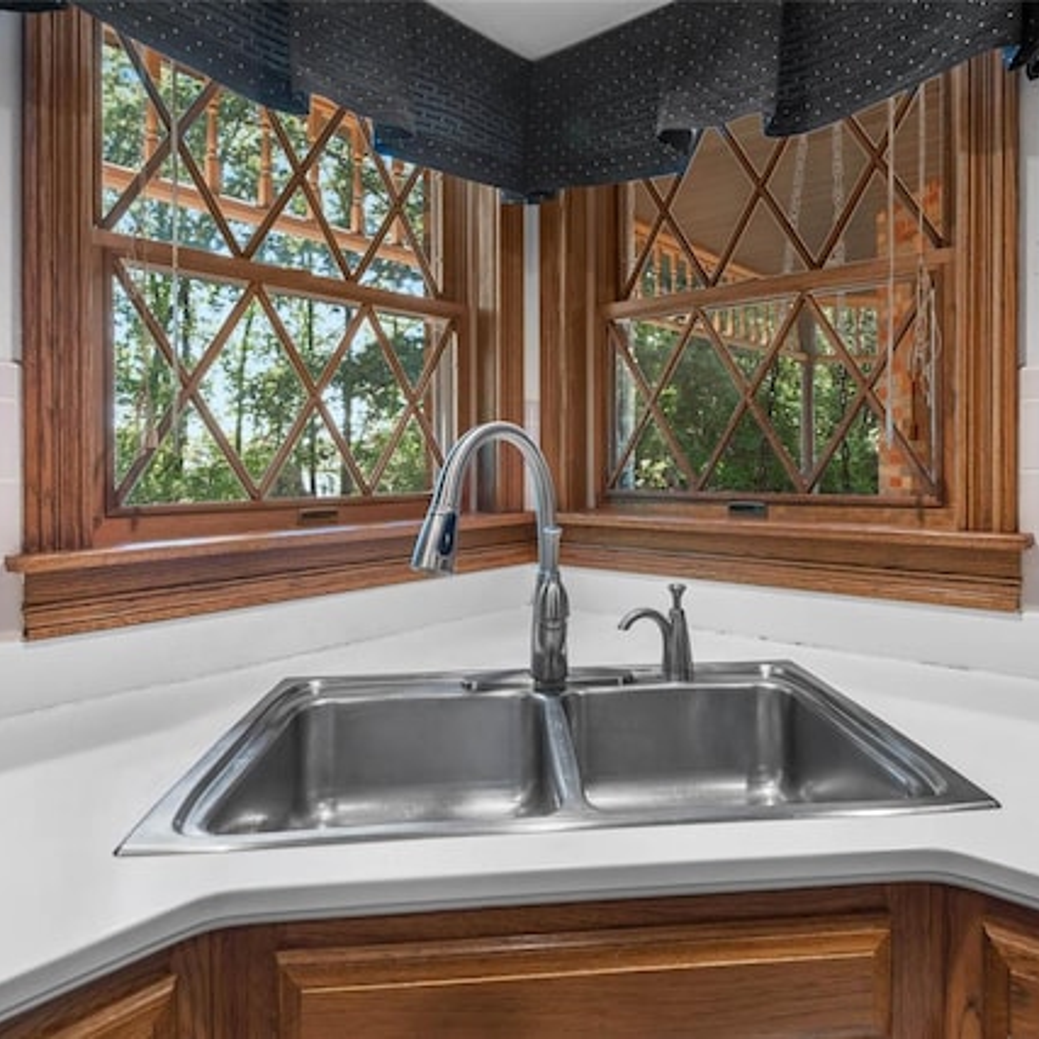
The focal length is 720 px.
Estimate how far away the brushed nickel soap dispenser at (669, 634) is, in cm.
118.8
